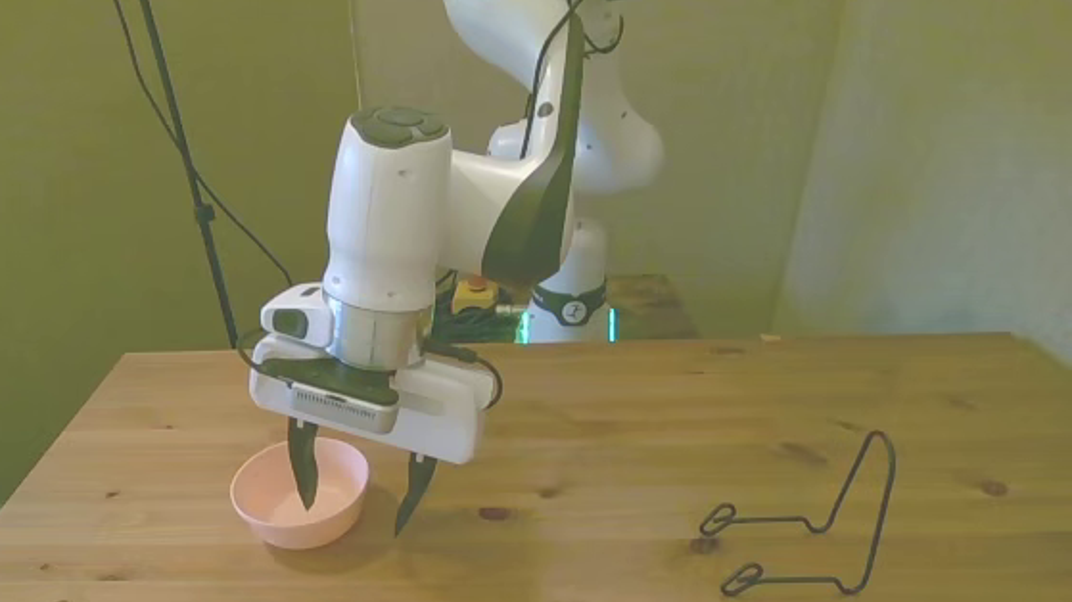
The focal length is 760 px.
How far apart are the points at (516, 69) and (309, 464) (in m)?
0.398
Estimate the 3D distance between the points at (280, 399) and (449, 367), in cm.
15.0
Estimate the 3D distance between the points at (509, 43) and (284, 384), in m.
0.353
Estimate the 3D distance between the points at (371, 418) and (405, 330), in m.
0.092
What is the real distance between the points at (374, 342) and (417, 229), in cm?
9.0
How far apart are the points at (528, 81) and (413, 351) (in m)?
0.282
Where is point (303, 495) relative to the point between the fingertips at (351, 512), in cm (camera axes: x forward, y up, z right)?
-0.8, 1.7, -4.2
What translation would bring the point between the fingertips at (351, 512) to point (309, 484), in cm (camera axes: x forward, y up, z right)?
-1.3, 2.8, -3.6
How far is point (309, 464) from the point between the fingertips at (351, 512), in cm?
6.2
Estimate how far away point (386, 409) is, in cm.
61.4
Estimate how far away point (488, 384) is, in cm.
59.7
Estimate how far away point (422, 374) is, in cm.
59.3
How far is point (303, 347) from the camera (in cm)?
59.9
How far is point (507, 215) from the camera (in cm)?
58.2
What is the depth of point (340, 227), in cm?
53.6
